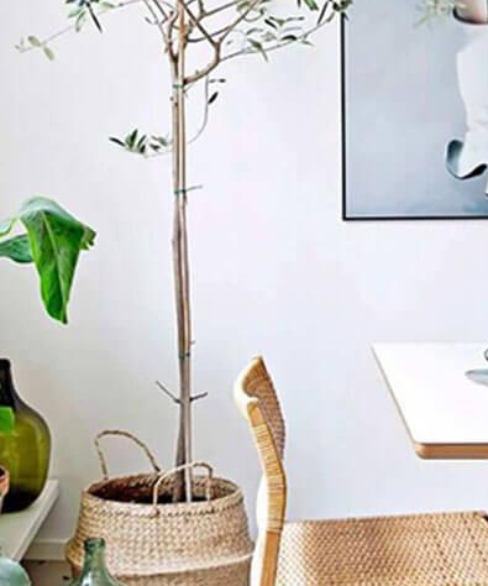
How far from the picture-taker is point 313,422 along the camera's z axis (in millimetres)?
4422

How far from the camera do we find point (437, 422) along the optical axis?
2467 mm

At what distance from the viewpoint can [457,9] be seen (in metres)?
4.24

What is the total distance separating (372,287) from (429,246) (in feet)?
0.71

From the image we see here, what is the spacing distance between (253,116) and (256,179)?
19 cm

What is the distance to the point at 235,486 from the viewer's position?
13.5ft

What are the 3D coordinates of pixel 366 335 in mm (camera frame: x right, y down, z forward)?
(381, 131, 4396)

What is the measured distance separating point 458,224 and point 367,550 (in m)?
1.76

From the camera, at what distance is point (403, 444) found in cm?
442

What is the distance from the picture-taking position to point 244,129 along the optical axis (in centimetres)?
431

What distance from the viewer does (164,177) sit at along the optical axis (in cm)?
433

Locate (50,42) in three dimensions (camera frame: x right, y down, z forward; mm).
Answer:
(-596, -768, 4293)

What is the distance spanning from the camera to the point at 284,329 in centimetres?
439

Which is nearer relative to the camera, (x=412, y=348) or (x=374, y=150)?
(x=412, y=348)

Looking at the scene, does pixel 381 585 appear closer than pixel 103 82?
Yes

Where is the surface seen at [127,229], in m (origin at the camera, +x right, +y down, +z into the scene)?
(-0.36, -0.20, 4.36)

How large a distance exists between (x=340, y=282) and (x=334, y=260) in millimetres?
73

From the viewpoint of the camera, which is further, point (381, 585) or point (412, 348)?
point (412, 348)

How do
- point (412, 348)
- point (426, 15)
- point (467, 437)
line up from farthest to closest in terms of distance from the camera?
point (426, 15)
point (412, 348)
point (467, 437)

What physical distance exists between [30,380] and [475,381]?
76.0 inches

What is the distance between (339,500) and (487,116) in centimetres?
128

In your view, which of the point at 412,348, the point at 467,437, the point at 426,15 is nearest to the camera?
the point at 467,437

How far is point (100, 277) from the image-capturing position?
4.37m
